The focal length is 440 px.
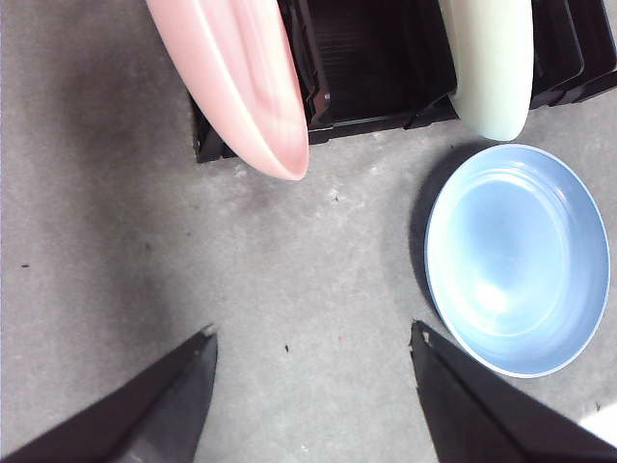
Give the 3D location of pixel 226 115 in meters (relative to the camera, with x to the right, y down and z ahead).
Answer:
(-0.039, -0.050, 0.189)

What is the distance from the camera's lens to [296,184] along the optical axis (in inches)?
13.60

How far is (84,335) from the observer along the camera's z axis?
286 mm

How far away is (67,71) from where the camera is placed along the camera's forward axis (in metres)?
0.298

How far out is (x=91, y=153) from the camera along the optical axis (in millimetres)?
298

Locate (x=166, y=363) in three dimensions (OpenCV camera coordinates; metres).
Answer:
(-0.033, 0.029, 0.098)

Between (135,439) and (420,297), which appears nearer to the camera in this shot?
(135,439)

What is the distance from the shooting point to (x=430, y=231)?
36.5 centimetres

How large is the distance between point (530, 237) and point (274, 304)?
249mm

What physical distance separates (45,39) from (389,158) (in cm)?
26.7

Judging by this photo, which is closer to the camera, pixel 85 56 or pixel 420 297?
pixel 85 56

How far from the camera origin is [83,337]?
28.5 cm

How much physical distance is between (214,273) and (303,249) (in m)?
0.070

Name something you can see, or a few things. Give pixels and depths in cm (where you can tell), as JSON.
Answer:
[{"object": "green plate", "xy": [492, 58], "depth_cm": 23.7}, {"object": "rack", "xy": [376, 68], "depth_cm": 37.2}, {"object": "pink plate", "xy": [236, 78]}]

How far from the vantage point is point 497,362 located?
14.42 inches

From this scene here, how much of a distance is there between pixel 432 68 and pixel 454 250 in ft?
0.504

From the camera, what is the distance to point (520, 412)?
0.254 feet

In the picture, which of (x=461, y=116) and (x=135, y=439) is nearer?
(x=135, y=439)
